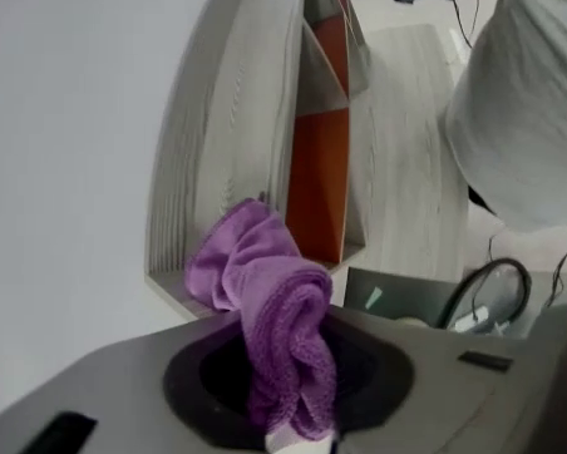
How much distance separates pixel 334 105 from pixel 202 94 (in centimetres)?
24.1

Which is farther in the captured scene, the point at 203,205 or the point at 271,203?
the point at 203,205

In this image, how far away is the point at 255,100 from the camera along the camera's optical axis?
159mm

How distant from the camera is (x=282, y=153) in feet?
0.47

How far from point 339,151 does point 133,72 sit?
32.8 centimetres

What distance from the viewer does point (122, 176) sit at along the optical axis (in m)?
0.15

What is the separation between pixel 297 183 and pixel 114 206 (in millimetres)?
296

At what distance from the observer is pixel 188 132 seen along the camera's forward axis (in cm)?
18.5

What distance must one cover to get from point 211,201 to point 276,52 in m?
0.17

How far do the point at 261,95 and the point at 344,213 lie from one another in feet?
0.75

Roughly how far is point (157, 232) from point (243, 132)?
0.449ft

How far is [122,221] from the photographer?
0.513 ft

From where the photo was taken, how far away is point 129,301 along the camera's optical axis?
16.6 cm

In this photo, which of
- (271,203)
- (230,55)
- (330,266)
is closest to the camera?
(271,203)

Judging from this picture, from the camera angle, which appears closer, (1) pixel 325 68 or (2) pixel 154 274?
(2) pixel 154 274

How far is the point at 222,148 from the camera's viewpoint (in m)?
0.18

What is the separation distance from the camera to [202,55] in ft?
0.56

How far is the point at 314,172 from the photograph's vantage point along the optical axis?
1.130 feet

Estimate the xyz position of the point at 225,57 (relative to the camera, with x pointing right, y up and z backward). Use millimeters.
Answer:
(-77, 230, -191)

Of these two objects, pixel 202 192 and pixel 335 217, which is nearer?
pixel 202 192

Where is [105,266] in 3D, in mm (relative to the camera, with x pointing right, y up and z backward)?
(-178, -44, -146)

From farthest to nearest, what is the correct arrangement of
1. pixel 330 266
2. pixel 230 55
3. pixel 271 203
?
1. pixel 330 266
2. pixel 230 55
3. pixel 271 203

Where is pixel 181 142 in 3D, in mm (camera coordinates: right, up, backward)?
(-113, 93, -180)
